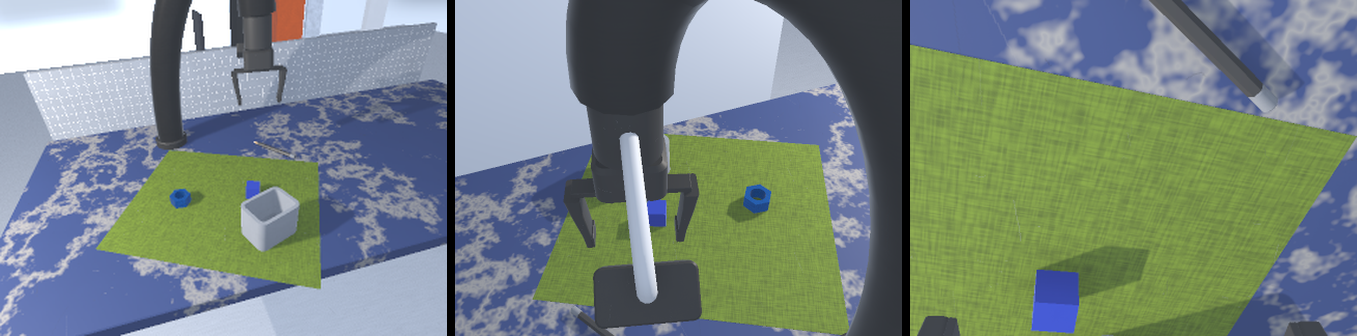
does the surface at (1132, 263) exceed 0.47 m in distance from the camera
Write 1 for yes and 0 for no. 0
Depth to the cube at (1055, 301), please. 0.299 m
Depth estimate for the pencil at (1178, 13), please. 0.225 m
Distance, the surface at (1100, 172) to the pencil at (1178, 13)? 0.098 m
Taking 0.48 m as the threshold, is the surface at (987, 226) beyond it from the camera? Write 1 for yes and 0 for no. 0
